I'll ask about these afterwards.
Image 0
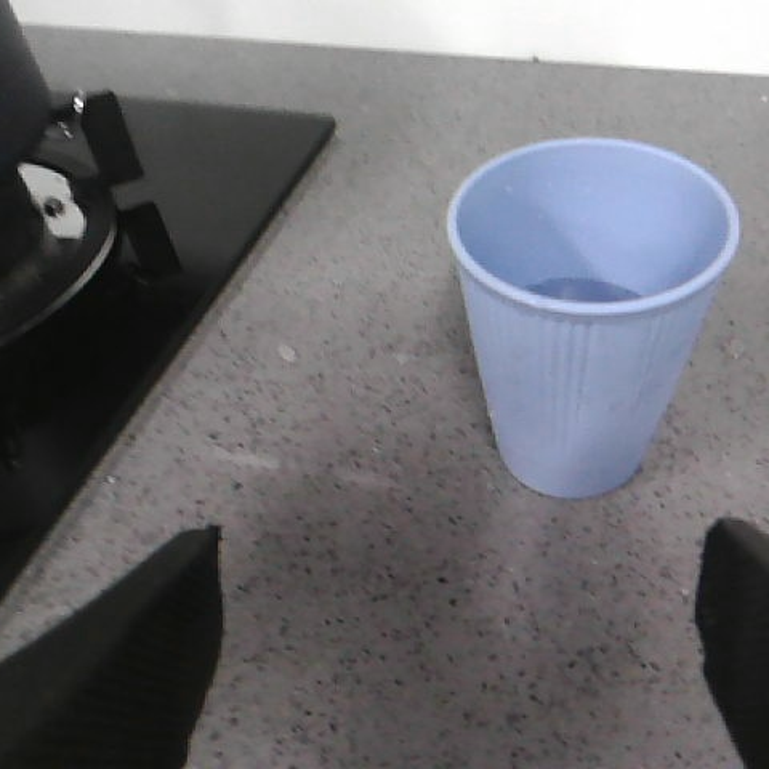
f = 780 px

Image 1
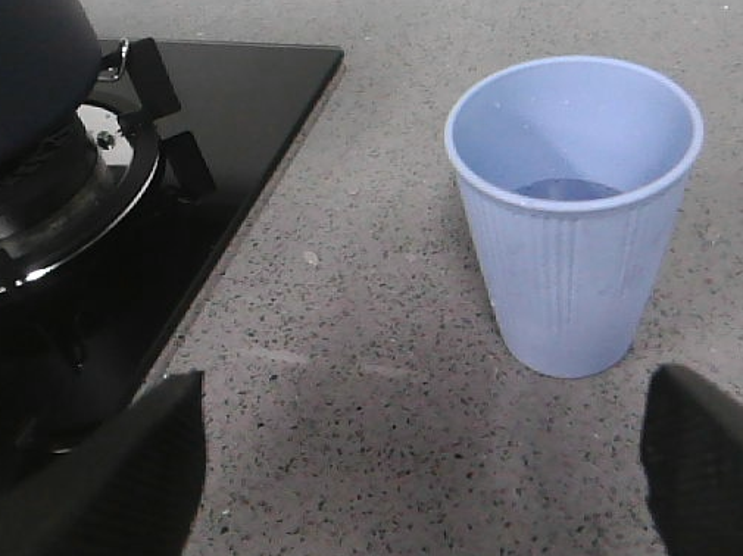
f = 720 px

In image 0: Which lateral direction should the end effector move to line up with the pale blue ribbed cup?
Right
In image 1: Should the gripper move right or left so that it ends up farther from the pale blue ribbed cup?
Left
